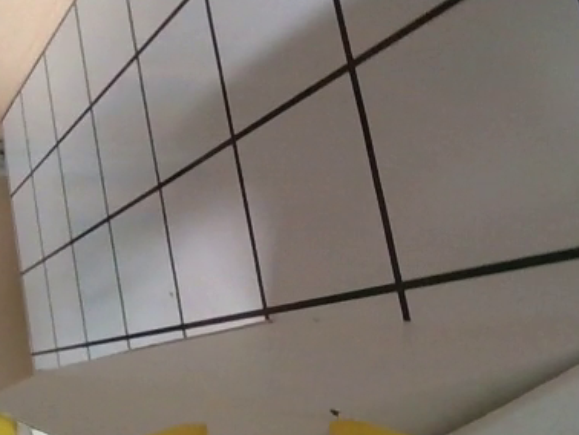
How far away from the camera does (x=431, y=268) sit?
9.68 inches

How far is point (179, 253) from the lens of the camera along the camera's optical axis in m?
0.409

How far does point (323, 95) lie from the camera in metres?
0.288

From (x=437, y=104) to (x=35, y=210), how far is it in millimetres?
550

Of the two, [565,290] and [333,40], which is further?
[333,40]

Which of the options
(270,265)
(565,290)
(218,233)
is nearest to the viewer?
(565,290)

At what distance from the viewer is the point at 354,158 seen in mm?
276

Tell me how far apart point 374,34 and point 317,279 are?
0.117m

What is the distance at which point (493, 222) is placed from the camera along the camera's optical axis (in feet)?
0.731

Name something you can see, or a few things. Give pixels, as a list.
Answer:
- white box panel (409, 371)

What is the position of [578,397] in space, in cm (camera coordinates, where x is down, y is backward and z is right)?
(4.0, -13.5, 6.3)

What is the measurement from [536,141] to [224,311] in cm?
21.9

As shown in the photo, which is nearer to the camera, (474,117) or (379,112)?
(474,117)

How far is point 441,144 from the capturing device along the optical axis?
238 mm

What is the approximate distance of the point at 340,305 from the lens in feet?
0.945

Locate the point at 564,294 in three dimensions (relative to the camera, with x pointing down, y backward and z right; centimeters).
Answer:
(2.6, -20.4, 9.1)

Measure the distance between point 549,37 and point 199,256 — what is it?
9.80 inches

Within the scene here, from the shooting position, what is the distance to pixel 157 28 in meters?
0.412
